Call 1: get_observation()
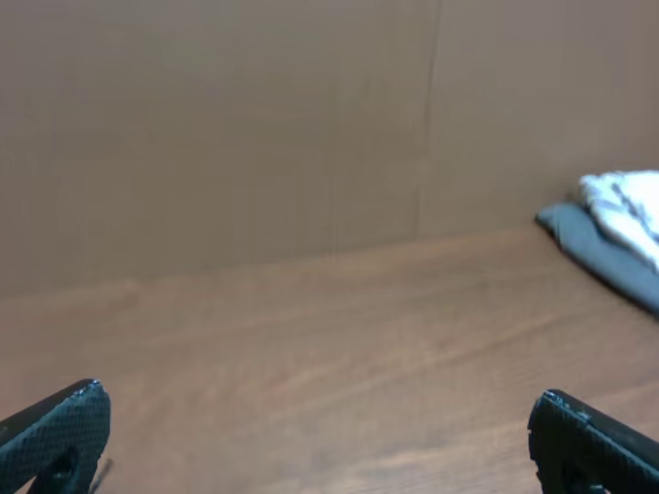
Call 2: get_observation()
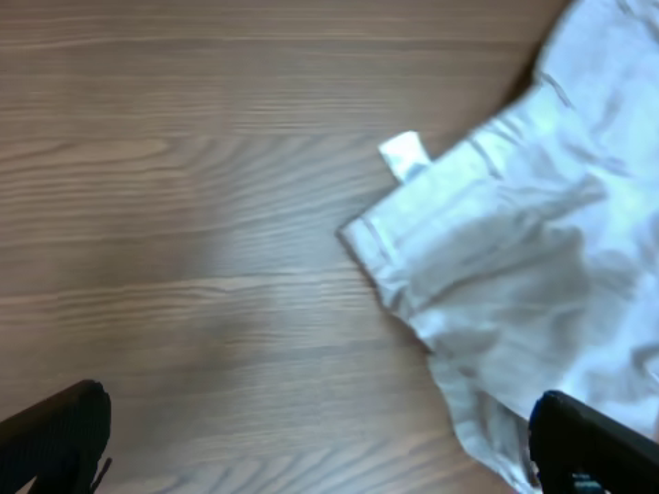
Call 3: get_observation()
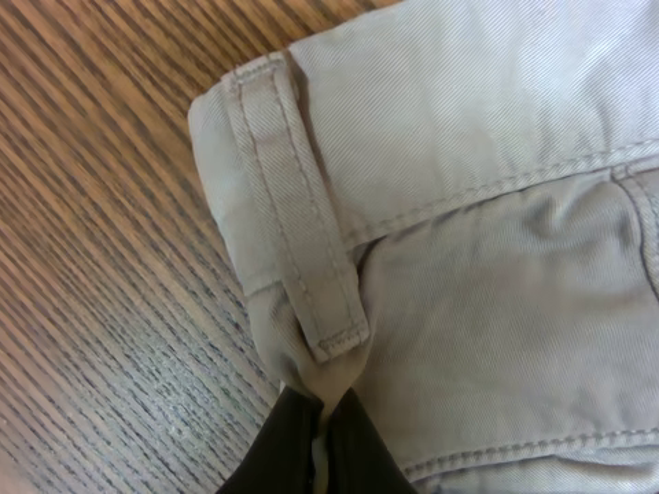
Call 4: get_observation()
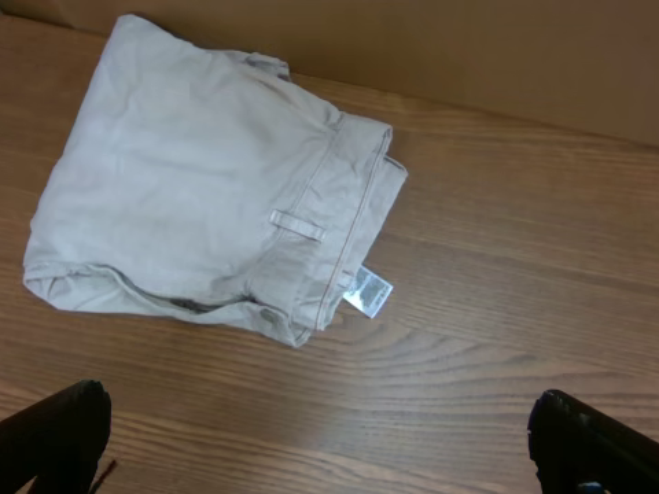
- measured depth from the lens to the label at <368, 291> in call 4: 428 millimeters
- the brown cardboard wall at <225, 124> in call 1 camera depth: 559 millimeters
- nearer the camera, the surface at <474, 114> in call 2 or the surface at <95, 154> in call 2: The surface at <95, 154> in call 2
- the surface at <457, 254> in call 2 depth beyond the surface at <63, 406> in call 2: 356 millimeters
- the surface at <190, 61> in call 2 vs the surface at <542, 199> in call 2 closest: The surface at <190, 61> in call 2
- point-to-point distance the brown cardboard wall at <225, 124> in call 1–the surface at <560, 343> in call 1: 470 millimeters
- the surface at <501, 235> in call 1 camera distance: 754 millimeters
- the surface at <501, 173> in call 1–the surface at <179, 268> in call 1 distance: 528 millimeters
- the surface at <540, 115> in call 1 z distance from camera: 705 millimeters
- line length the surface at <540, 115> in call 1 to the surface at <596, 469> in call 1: 735 millimeters
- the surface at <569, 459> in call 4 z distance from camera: 82 millimeters
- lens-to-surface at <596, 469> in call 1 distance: 75 millimeters
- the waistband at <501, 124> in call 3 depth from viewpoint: 90 millimeters
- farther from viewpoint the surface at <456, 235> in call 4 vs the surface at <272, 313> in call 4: The surface at <456, 235> in call 4
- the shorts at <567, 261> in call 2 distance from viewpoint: 448 millimeters
